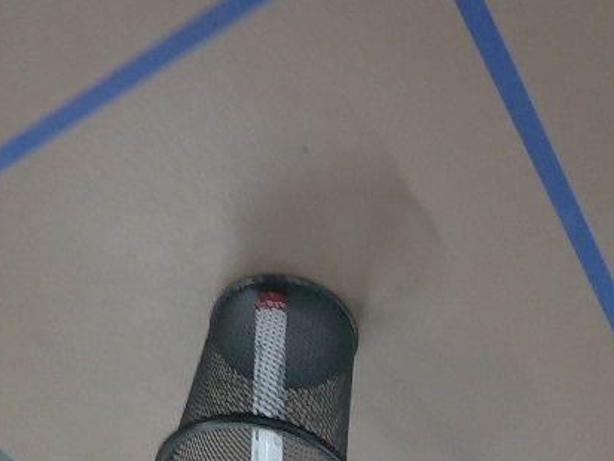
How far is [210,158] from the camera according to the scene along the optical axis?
34.1 cm

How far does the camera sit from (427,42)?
29.9 centimetres

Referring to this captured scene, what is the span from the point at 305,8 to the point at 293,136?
60 millimetres

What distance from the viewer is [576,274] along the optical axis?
1.150 feet

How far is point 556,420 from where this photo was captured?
0.405 meters

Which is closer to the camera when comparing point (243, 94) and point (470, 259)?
point (243, 94)

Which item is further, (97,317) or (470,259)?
(97,317)

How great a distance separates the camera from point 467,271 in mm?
359

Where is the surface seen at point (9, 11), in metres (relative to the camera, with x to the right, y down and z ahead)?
(-0.138, -0.102, 0.316)

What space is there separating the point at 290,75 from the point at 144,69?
0.227 ft

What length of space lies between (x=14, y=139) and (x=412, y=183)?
0.670 ft

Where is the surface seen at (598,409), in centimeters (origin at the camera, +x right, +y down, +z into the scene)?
(16.6, 10.2, 39.6)

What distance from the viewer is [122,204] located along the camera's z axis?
0.363m

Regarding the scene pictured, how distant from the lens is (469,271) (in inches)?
14.12

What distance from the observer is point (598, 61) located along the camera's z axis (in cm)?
29.4

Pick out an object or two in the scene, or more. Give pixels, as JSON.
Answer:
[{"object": "black mesh cup", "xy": [318, 363]}]

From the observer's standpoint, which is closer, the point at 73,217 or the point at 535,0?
the point at 535,0

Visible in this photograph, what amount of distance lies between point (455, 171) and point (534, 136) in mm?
38
